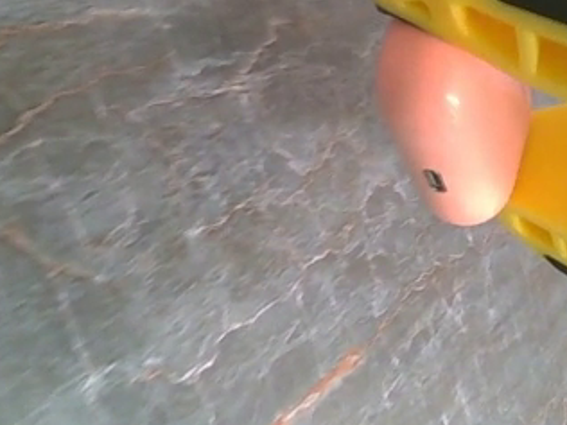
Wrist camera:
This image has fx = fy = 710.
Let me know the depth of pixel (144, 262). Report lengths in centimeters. 15.5 cm
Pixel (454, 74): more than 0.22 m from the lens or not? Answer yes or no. no
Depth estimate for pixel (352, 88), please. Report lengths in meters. 0.212 m
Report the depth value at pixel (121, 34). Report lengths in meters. 0.151 m
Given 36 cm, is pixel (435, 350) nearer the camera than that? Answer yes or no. yes
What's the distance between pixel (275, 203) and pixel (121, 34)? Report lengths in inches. 2.4 in
